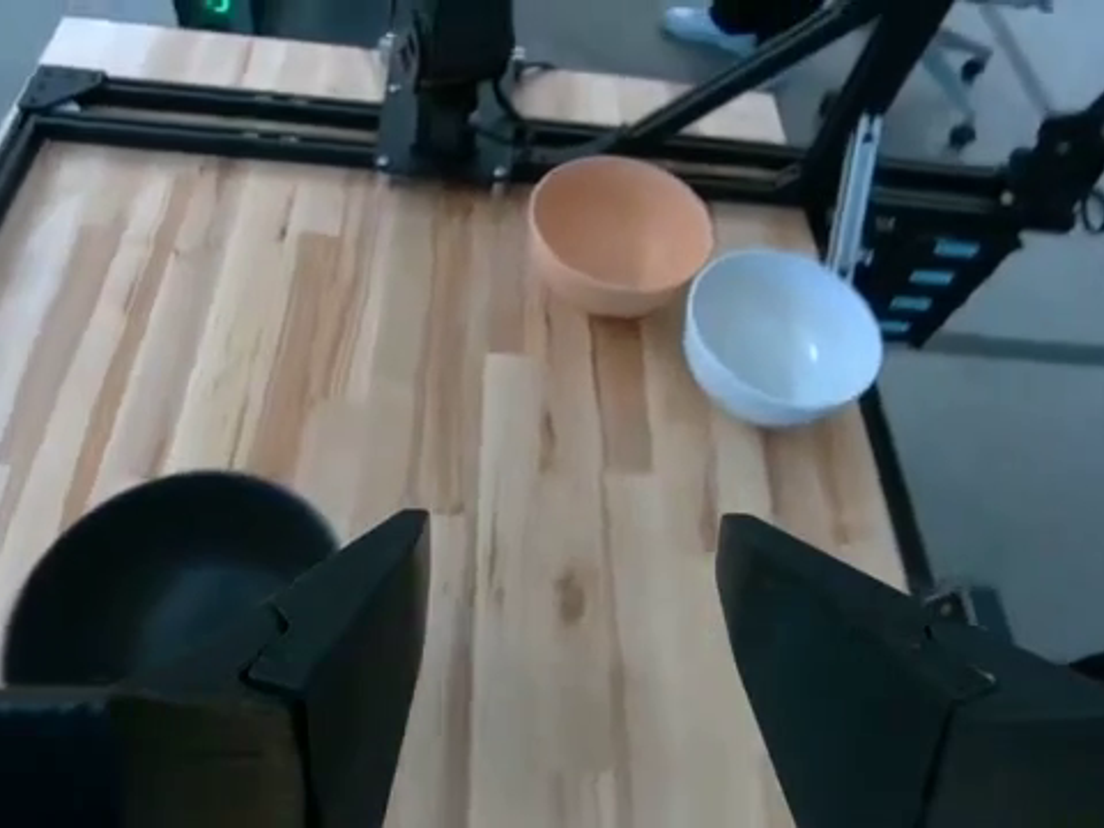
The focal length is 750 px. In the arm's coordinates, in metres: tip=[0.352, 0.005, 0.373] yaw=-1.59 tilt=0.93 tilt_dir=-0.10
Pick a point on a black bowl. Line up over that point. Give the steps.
Black bowl: at (201, 541)
Going straight down, the gripper lands at: (470, 814)
Gap right in the picture: about -0.149 m
Gap up in the picture: about 0.116 m
Picture right, in the arm's axes = (cos(yaw), sin(yaw)) = (cos(-1.59), sin(-1.59)) = (-0.019, -1.000)
Picture up, in the arm's axes = (-sin(yaw), cos(yaw)) = (1.000, -0.019)
Move = gap right * picture right + gap up * picture up = -0.149 * (-0.019, -1.000) + 0.116 * (1.000, -0.019) = (0.119, 0.147) m
Target = tip + move = (0.352, 0.005) + (0.119, 0.147) = (0.471, 0.152) m
Distance to move = sqrt(0.119^2 + 0.147^2) = 0.189 m
Lined up to begin with (within 0.02 m)? 0.189 >= 0.02, so no
